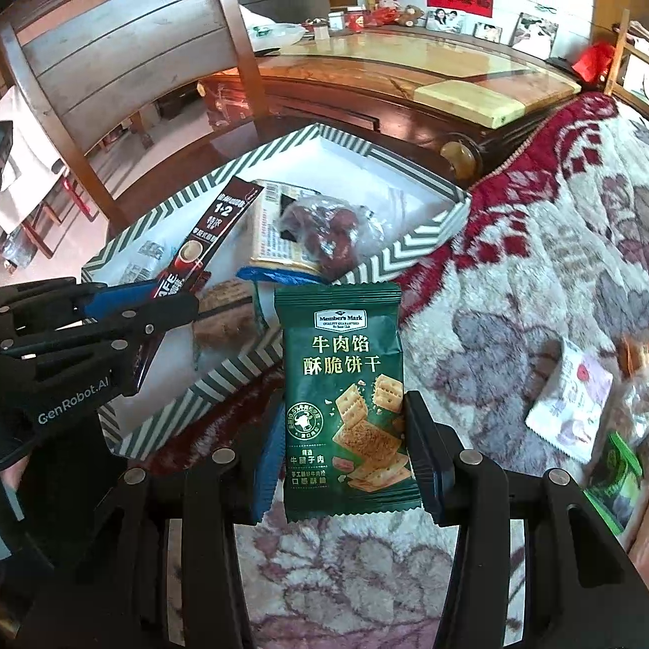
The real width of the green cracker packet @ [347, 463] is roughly 4.4 cm.
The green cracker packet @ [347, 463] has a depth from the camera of 10.4 cm.
